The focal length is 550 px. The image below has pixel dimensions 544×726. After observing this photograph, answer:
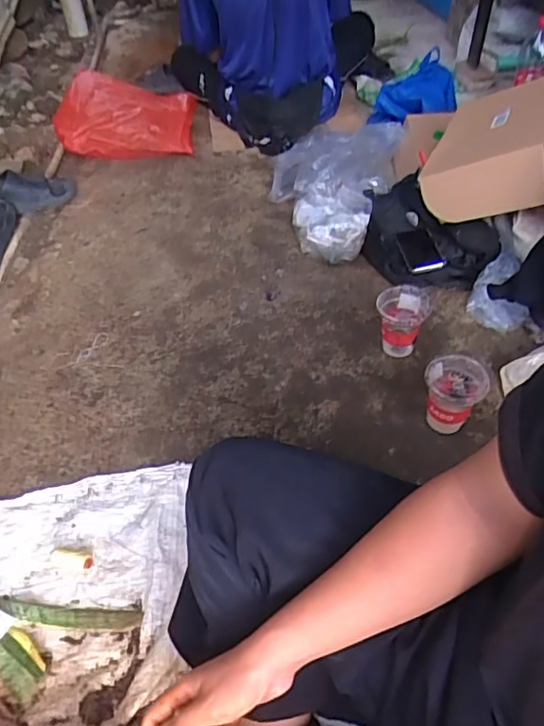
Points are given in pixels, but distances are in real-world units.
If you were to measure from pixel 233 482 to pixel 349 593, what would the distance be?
0.503ft

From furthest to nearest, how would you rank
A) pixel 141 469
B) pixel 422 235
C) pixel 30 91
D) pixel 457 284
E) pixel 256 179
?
pixel 30 91, pixel 256 179, pixel 422 235, pixel 457 284, pixel 141 469

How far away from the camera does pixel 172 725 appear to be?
1.562 ft

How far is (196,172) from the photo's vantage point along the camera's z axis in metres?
1.665

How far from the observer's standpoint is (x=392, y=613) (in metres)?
0.467

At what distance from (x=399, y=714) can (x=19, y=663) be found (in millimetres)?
504

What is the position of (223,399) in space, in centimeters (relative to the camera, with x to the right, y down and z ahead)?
(-8.8, 6.6, 99.2)

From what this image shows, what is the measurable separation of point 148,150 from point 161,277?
23.90 inches

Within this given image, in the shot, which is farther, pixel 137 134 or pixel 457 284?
pixel 137 134

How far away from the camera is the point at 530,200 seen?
1045 mm

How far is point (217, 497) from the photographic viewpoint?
543 mm

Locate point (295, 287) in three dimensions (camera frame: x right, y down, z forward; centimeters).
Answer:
(5.1, -16.4, 120.1)

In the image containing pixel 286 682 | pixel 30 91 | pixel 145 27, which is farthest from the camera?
pixel 145 27

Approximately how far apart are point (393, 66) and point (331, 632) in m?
2.417

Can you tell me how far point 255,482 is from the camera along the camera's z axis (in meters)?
0.553

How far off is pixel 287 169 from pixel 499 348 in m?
0.726

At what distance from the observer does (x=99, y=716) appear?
0.654 meters

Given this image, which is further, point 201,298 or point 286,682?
point 201,298

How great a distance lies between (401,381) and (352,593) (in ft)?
1.905

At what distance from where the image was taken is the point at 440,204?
3.667 ft

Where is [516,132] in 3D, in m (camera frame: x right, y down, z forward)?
(0.499, -0.470, 1.121)

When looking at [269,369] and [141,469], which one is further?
[269,369]

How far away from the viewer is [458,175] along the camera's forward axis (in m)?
1.090
